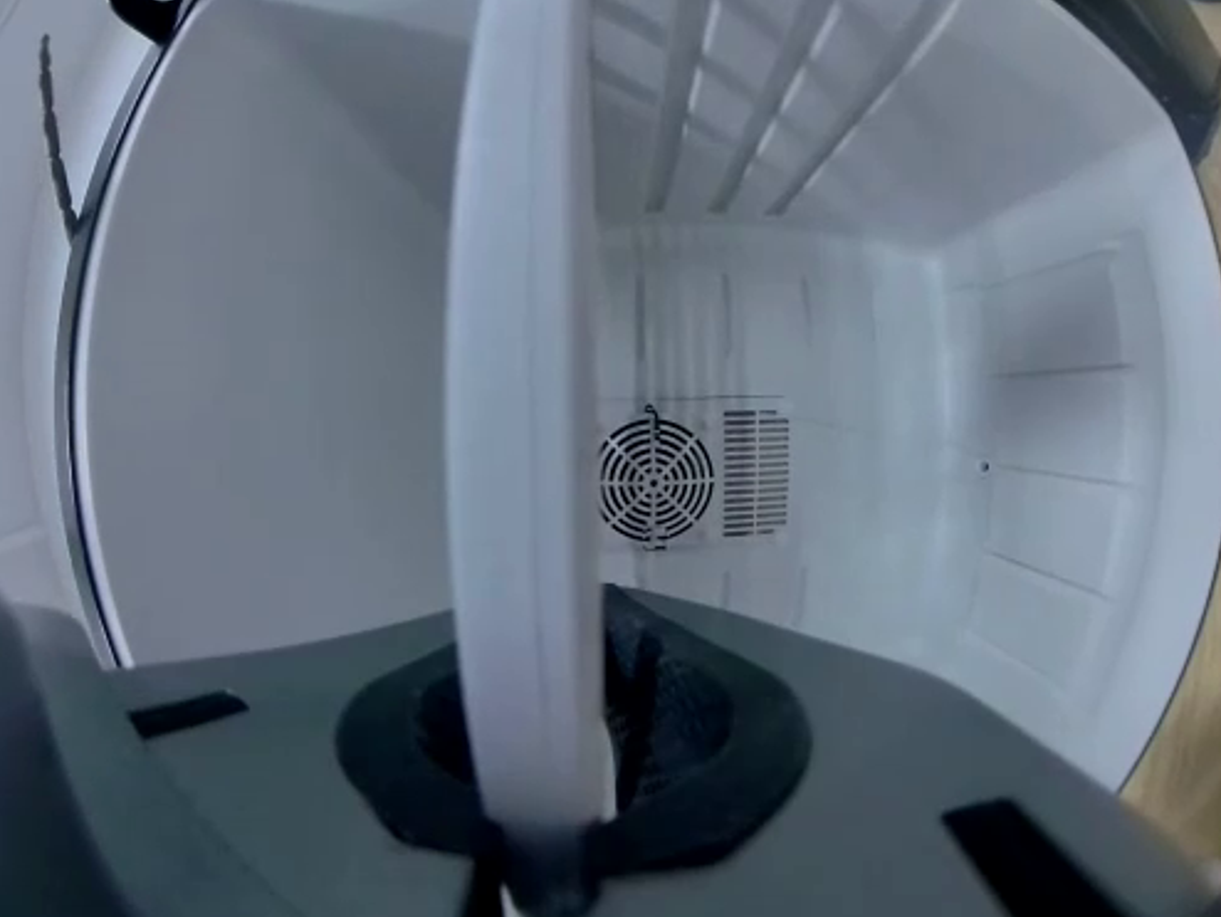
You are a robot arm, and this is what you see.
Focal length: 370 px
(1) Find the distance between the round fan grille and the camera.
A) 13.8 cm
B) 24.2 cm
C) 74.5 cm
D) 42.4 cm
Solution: B
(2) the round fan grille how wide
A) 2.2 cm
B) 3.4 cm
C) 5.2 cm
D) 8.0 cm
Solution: D
